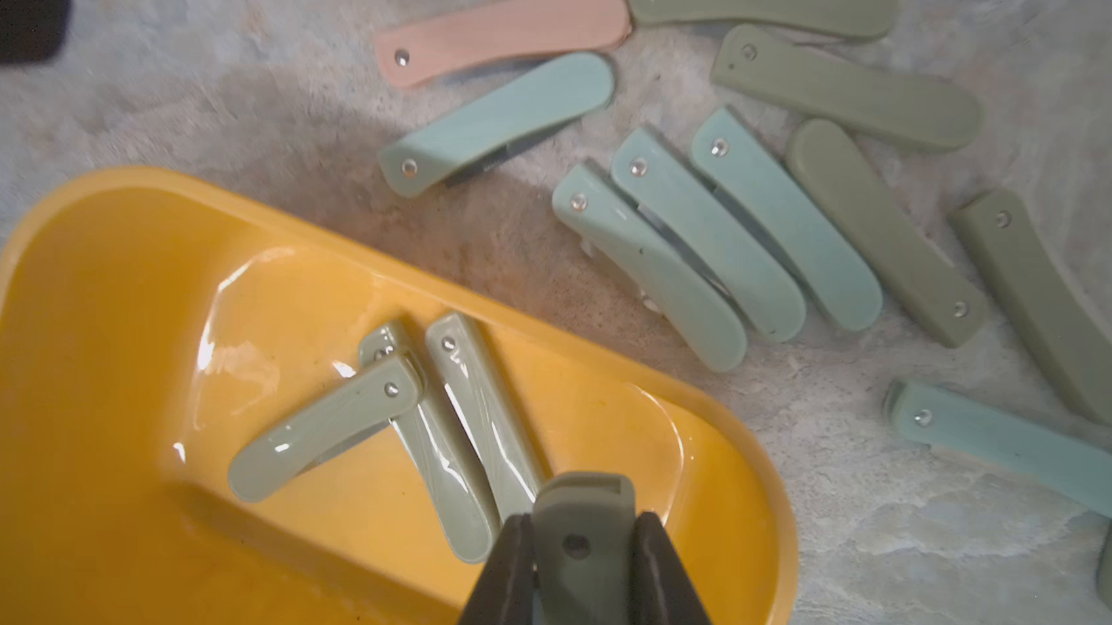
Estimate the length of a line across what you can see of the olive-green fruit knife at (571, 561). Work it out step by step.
Real size ≈ 1.7 cm
Edge pixels: (535, 561), (630, 561)
Size in pixels = 630 - 535 = 95 px
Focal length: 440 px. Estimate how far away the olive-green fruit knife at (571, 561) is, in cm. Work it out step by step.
Distance = focal length · real size / size in pixels = 440 · 1.7 / 95 = 7.9 cm
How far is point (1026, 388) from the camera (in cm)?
17.7
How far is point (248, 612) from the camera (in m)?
0.180
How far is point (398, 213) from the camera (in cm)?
19.0
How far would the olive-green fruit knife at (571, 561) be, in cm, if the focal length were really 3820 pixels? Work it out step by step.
Distance = focal length · real size / size in pixels = 3820 · 1.7 / 95 = 68.4 cm
